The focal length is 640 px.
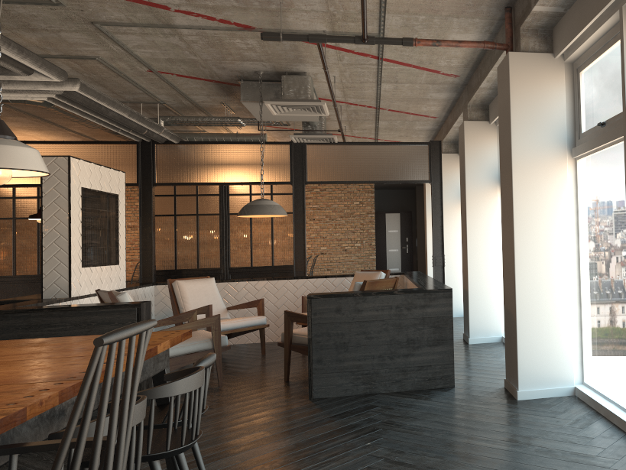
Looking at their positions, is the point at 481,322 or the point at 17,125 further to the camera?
the point at 17,125

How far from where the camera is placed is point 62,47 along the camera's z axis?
6.76 meters

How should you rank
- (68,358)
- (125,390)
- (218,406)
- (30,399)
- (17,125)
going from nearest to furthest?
1. (125,390)
2. (30,399)
3. (68,358)
4. (218,406)
5. (17,125)

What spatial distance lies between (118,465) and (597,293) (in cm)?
348

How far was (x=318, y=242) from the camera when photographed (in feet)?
47.1

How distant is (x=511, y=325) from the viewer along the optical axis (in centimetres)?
479

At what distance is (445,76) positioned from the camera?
23.3 feet

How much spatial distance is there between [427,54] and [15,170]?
4065mm

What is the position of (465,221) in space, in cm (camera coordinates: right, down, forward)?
(177, -16, 747)

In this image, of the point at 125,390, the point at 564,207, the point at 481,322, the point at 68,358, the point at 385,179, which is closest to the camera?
the point at 125,390

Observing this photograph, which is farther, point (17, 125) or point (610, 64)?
point (17, 125)

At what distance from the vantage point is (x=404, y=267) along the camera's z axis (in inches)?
657

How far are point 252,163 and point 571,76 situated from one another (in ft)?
18.8

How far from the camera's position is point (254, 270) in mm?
10687

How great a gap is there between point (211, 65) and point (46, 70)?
154cm

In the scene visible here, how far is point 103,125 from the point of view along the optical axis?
8603mm

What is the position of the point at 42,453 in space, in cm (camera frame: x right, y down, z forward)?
(-155, 133, 463)

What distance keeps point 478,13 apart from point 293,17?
1.53m

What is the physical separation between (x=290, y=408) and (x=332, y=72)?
3715mm

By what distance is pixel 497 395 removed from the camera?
4820 millimetres

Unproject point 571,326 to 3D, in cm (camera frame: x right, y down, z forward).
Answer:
(193, 72, 459)

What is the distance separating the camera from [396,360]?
17.4ft

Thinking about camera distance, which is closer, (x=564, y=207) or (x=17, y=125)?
(x=564, y=207)
